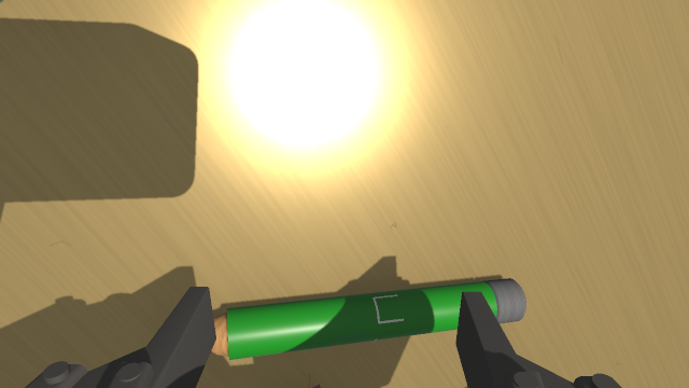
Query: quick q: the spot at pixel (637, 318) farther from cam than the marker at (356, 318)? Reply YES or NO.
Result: YES
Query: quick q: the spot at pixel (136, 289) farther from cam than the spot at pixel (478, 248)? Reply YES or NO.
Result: NO
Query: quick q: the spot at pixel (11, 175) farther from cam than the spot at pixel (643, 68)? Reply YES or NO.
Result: NO
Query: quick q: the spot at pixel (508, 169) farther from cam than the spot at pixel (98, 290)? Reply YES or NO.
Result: YES
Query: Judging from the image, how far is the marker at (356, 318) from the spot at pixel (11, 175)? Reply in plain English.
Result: The marker at (356, 318) and the spot at pixel (11, 175) are 11.0 centimeters apart.
